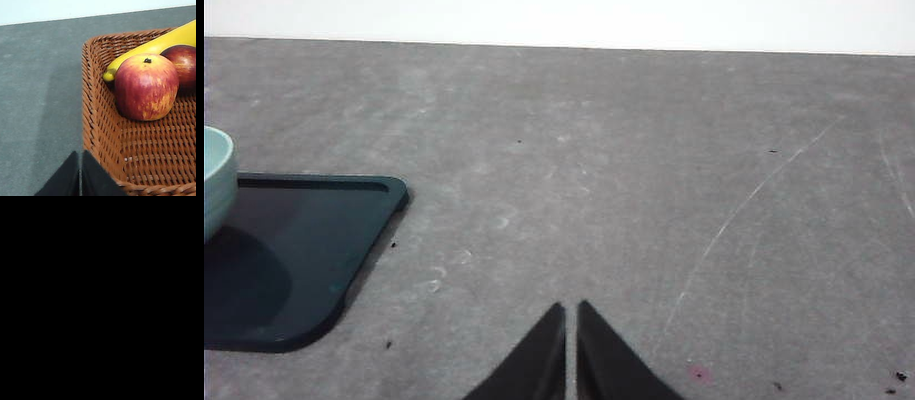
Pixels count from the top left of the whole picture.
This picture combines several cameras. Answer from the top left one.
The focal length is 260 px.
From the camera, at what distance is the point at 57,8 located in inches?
26.21

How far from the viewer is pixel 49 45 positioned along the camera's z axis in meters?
0.550

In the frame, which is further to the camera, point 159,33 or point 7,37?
point 7,37

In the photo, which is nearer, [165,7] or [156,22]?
[156,22]

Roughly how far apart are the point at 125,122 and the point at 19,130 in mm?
130

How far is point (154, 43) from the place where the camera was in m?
0.356

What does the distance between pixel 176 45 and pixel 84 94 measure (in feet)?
0.469

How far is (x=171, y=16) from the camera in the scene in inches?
25.24

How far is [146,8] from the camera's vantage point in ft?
2.263

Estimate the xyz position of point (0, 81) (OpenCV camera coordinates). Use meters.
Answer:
(-0.161, -0.028, 0.425)

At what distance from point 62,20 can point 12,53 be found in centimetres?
21.8

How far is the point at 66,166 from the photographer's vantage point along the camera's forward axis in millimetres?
104

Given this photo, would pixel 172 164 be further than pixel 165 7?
No

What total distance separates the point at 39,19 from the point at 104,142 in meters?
0.533

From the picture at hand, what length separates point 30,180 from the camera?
25.6 cm

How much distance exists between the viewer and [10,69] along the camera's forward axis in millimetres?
457

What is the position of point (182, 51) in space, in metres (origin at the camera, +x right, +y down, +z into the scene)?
(0.100, -0.055, 0.318)
